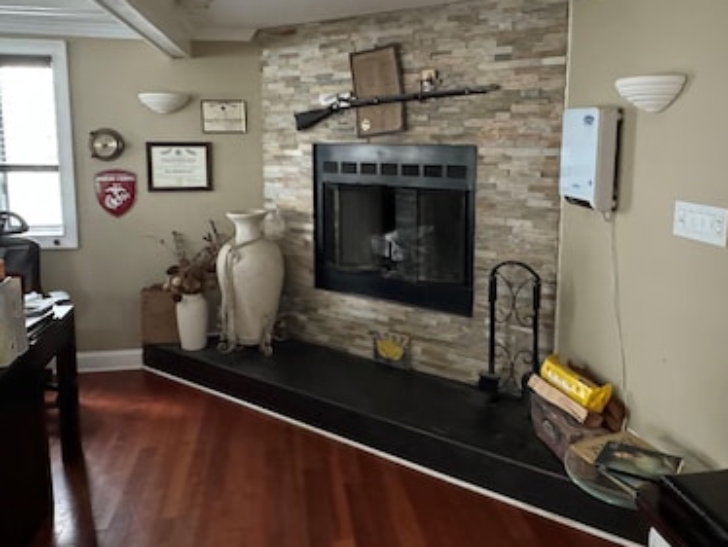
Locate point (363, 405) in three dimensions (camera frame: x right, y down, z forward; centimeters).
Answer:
(0, 66, 314)

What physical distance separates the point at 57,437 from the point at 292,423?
1.20 metres

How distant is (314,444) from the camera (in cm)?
317

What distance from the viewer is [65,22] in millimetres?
3611

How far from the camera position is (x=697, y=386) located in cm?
206

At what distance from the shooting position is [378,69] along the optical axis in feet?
10.7

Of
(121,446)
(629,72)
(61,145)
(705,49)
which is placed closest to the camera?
(705,49)

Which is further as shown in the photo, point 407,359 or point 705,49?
point 407,359

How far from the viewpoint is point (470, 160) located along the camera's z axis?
308cm

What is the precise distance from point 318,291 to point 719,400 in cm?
246

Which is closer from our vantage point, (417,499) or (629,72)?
(629,72)

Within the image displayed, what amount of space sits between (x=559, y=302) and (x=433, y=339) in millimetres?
790

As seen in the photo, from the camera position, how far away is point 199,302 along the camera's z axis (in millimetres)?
3900

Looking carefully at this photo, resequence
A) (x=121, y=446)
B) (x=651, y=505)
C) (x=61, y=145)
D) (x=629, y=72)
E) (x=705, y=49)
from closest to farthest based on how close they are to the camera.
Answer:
(x=651, y=505)
(x=705, y=49)
(x=629, y=72)
(x=121, y=446)
(x=61, y=145)

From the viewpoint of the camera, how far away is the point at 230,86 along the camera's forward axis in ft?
12.9

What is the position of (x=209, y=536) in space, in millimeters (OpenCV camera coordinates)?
(-592, 1005, 2491)

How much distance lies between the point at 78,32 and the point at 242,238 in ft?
5.36

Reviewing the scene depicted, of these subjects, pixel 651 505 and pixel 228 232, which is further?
pixel 228 232

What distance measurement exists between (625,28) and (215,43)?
2.65 metres

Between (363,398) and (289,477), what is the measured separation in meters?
0.55

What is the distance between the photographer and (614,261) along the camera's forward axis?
97.8 inches

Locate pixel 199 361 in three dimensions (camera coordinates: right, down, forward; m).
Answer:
(-1.00, 0.52, 3.82)

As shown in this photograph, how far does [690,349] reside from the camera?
6.83 feet
